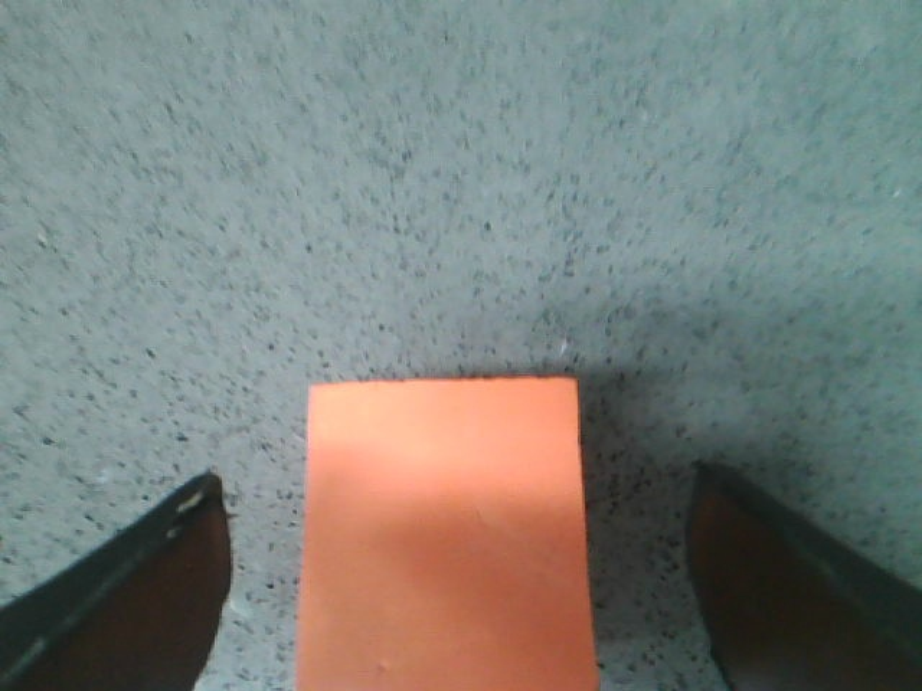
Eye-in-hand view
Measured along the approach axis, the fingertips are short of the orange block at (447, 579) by 2cm.
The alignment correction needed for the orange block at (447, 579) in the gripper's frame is 0cm to the left and 3cm down.
